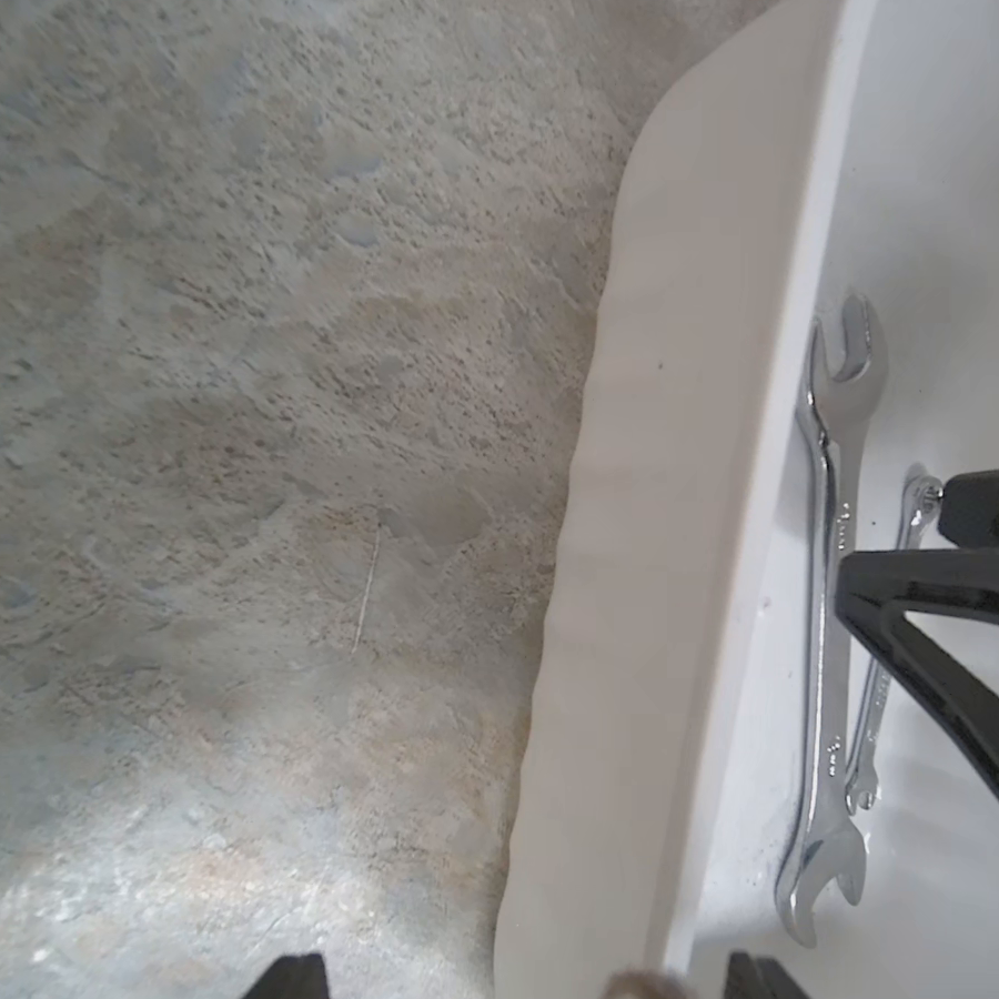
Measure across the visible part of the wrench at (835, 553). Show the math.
Real size: about 15.5 cm
Edge pixels: (820, 892), (847, 297)
Size in the image = sqrt((847 - 820)^2 + (892 - 297)^2) = 596 px
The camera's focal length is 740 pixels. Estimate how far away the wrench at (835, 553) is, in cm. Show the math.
Depth = focal length * real size / size in the image = 740 * 15.5 / 596 = 19.2 cm
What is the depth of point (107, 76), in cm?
11.0
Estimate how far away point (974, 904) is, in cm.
20.9
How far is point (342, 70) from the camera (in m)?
0.126
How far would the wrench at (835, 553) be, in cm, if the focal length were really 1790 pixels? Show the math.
Depth = focal length * real size / size in the image = 1790 * 15.5 / 596 = 46.6 cm
